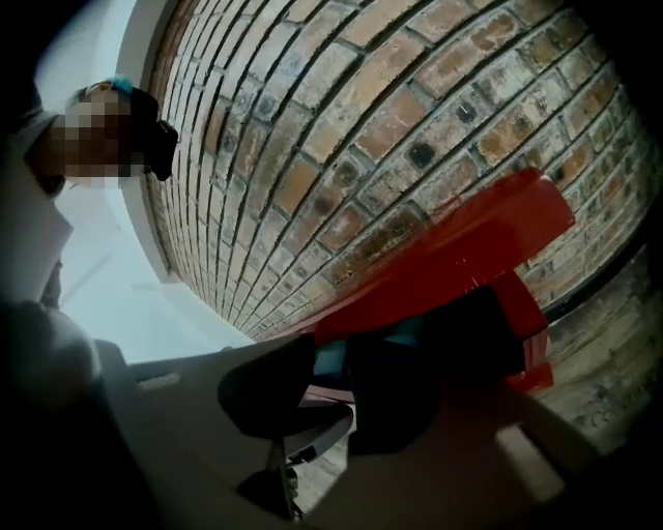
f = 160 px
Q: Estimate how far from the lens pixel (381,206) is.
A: roughly 237mm
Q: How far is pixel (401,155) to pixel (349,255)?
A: roughly 198mm
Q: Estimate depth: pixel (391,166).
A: roughly 197mm
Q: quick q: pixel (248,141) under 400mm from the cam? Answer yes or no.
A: yes
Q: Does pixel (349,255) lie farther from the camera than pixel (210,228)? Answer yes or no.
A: no
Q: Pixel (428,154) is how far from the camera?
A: roughly 169mm
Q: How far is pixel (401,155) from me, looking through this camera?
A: roughly 183mm
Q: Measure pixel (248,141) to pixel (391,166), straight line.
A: roughly 262mm
